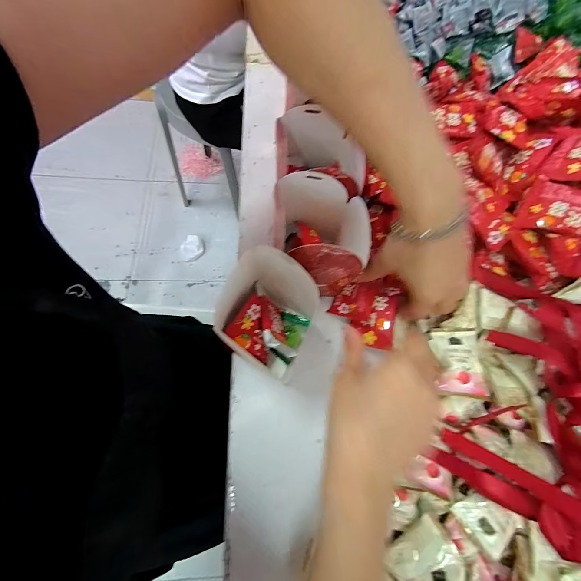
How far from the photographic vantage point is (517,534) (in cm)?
26.0

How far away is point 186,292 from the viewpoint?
109.9cm

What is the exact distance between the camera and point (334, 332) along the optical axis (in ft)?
1.097

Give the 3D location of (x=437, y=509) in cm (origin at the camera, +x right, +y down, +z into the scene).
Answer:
(14.2, 21.1, 27.6)

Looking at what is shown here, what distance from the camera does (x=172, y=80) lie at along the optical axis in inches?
26.19

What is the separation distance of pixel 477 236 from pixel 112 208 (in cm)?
130.8

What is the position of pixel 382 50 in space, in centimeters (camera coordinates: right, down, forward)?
(5.3, -13.9, 16.6)

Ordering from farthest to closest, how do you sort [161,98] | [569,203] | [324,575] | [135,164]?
[135,164]
[161,98]
[569,203]
[324,575]

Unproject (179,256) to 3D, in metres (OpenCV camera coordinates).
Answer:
(-0.434, -0.133, 1.119)

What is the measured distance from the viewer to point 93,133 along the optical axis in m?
1.170

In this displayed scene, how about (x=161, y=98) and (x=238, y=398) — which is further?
(x=161, y=98)

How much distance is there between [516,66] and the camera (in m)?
0.411

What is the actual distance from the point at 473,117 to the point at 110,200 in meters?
1.293

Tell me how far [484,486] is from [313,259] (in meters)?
0.251

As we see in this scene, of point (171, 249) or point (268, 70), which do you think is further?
point (171, 249)

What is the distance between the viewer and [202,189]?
1.240 meters

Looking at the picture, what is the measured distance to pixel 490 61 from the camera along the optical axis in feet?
1.388

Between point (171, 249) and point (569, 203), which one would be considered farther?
point (171, 249)

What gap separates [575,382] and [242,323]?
280 millimetres

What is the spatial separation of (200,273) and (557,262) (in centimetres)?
102.6

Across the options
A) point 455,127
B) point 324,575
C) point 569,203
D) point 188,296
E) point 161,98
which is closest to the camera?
point 324,575

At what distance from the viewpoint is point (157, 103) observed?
0.842m

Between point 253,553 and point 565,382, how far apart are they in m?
0.313
